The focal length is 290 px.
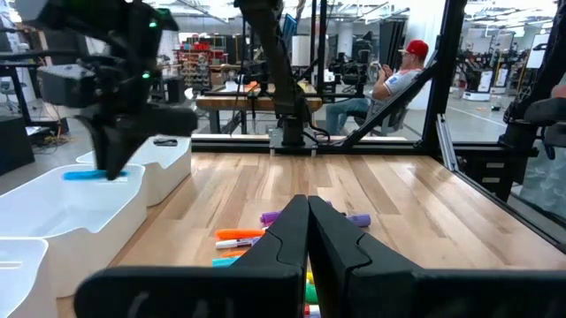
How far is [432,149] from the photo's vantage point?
0.741 meters

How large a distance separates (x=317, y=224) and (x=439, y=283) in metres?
0.049

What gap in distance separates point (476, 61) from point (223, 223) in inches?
197.43

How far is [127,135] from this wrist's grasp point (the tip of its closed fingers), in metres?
0.294

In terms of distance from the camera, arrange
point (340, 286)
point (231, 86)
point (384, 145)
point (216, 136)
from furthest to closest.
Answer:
point (231, 86), point (216, 136), point (384, 145), point (340, 286)

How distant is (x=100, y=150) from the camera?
0.342 metres

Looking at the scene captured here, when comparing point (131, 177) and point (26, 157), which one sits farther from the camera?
point (26, 157)

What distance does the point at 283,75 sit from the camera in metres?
0.647

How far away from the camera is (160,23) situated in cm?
33.0

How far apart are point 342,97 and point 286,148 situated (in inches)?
48.79

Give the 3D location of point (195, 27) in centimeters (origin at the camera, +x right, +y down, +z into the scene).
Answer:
(-128.4, -193.9, 411.8)

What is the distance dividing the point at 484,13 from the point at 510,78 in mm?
999

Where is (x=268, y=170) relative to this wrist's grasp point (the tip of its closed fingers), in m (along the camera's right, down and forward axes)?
(-0.047, 0.001, 0.542)

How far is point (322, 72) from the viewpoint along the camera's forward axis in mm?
1967

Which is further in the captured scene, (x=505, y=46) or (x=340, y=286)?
(x=505, y=46)

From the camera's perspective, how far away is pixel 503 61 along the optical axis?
4.070 m

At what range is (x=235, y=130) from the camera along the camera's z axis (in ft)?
7.574

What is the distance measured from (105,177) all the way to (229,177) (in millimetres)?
280

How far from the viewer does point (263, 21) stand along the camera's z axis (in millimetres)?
550

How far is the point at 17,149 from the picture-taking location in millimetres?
2769

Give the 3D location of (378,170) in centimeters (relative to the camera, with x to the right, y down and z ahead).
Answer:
(21.4, 2.1, 65.6)

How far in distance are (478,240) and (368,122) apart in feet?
1.307

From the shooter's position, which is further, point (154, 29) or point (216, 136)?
point (216, 136)

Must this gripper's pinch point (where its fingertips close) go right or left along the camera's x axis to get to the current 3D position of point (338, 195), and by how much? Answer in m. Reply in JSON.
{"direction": "right", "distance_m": 0.090}

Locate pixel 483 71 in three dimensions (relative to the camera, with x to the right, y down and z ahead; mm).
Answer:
(2909, -1332, 4156)

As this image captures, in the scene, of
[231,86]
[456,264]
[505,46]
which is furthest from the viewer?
[505,46]

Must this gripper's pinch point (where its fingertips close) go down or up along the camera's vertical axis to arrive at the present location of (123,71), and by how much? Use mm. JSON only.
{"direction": "up", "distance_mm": 119}
